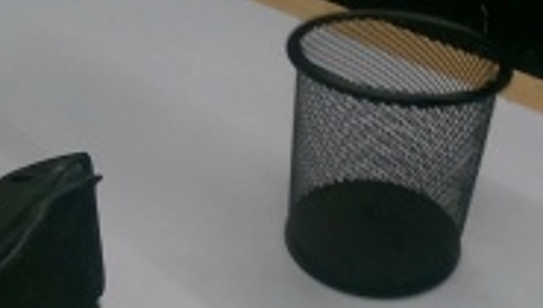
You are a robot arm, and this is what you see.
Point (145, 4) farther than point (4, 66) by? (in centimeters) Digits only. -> 11.3
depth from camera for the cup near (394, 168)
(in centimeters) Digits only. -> 23.8
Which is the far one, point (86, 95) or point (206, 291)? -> point (86, 95)
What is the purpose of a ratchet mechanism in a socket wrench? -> It allows a fastener to be turned in one direction while the handle swings back freely without removing the tool.
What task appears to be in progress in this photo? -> Possibly approaching a container with a gripper
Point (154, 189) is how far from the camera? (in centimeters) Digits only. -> 33.3
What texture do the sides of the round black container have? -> An open wire mesh
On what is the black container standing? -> A plain, pale surface
